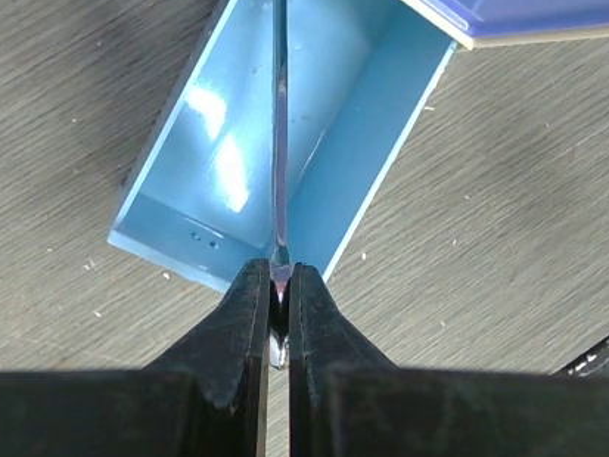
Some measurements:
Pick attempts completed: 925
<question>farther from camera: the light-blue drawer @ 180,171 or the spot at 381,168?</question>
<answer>The light-blue drawer @ 180,171.</answer>
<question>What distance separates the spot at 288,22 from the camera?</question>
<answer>Approximately 225 millimetres.</answer>
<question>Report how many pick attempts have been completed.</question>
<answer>925 pick attempts have been completed.</answer>
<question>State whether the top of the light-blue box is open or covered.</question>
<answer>Open.</answer>
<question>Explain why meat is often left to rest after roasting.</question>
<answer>Resting helps the meat hold on to more of its juices when it is cut.</answer>
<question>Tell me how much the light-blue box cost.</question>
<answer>Can't tell from the photo.</answer>
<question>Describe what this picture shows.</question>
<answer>A dark gripper holds a thin, shiny metal object over an open light-blue box on a wood-grain surface, with part of a purple-blue container at the top right.</answer>
